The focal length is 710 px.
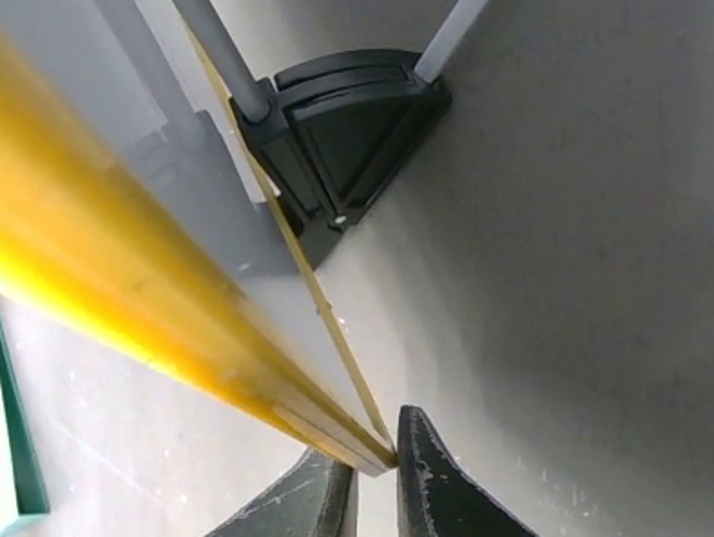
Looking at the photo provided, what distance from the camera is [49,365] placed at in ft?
1.490

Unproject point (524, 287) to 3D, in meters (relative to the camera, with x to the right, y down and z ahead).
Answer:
(0.033, 0.004, 0.137)

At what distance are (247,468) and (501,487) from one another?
0.401ft

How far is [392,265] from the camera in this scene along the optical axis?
169mm

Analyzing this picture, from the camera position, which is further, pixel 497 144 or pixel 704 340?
pixel 497 144

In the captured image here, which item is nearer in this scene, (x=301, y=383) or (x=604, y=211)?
(x=301, y=383)

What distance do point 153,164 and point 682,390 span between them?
8.9 centimetres

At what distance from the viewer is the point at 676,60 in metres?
0.108

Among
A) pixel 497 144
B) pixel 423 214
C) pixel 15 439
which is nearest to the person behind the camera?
pixel 497 144

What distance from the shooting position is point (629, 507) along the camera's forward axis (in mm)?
123

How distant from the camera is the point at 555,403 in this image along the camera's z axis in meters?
0.134

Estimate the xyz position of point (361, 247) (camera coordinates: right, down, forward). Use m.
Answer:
(0.001, -0.005, 0.178)

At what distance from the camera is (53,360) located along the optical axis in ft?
1.455

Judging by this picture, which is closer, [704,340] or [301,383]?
[301,383]

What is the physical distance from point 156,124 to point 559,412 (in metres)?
0.092

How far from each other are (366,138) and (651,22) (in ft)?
0.206

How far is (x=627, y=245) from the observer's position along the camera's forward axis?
0.118 m

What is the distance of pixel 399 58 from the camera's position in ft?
0.493

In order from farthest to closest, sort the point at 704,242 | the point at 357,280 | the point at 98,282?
1. the point at 357,280
2. the point at 704,242
3. the point at 98,282

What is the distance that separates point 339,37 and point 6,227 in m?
0.135

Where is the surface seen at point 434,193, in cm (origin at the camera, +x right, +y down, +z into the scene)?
(1.7, -1.6, 15.5)

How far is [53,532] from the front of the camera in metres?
0.531

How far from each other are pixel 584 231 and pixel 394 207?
0.173 ft
